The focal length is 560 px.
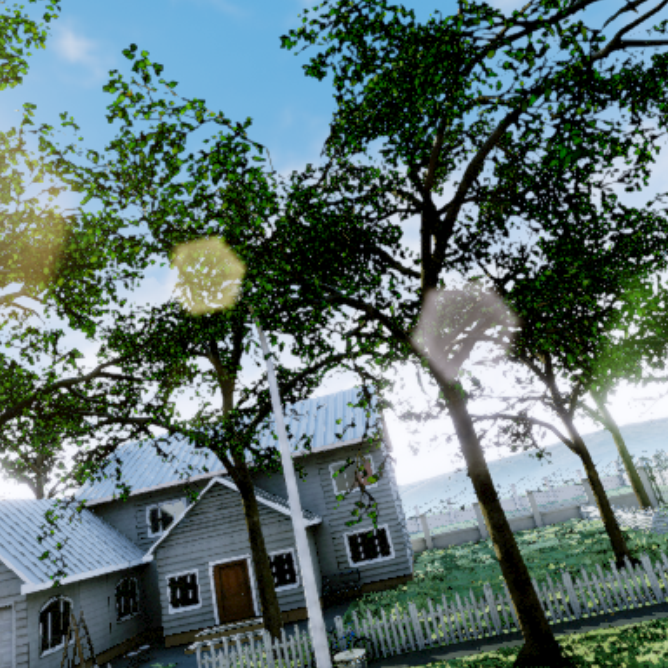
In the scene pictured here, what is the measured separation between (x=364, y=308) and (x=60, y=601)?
1686 cm

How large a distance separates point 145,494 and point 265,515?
7.39 meters

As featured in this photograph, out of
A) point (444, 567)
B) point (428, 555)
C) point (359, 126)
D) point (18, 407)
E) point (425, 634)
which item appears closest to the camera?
point (359, 126)

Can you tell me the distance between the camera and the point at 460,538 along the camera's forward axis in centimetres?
3532

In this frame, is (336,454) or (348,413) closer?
(336,454)

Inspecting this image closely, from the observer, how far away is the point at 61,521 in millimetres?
23939

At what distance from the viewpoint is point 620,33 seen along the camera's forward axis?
39.9ft

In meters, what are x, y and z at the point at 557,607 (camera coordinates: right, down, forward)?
(5.60, 6.86, 14.74)

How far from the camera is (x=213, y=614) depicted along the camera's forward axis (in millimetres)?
22280

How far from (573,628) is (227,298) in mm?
11692

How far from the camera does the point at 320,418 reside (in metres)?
29.0

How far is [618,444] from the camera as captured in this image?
31.2 metres

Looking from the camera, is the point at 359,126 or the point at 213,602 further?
the point at 213,602

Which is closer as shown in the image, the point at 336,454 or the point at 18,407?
the point at 18,407

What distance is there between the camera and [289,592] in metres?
22.1

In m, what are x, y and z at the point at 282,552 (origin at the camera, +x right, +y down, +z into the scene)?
(-2.09, 8.54, 22.52)

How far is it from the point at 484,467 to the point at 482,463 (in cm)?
8

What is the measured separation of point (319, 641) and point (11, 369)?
9676 millimetres

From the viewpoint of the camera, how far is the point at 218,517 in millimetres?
23216

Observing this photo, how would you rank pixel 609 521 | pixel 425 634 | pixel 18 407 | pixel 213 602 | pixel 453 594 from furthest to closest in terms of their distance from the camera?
pixel 213 602 → pixel 453 594 → pixel 609 521 → pixel 425 634 → pixel 18 407

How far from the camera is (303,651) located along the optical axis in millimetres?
16832

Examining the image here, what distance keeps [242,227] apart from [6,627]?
17.4 m

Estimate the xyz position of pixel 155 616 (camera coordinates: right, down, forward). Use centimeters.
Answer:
(-802, 1251, 2543)
